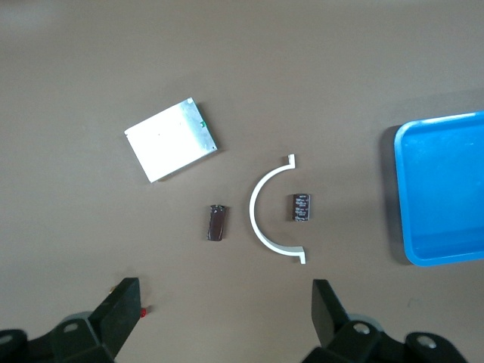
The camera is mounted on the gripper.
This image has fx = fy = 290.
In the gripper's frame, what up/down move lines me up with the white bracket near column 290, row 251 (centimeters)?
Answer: It's 9.2cm down in the gripper's frame.
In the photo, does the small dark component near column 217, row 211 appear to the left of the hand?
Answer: yep
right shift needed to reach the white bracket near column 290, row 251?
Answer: yep
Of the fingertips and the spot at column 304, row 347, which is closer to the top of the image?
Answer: The fingertips are nearer the top of the image than the spot at column 304, row 347.
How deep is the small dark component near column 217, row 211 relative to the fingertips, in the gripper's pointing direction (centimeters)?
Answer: Roughly 36.0cm ahead of the tips.
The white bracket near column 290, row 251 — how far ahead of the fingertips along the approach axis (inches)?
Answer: That'd be 14.3in.
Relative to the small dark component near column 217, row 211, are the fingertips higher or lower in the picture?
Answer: The fingertips are lower in the picture.
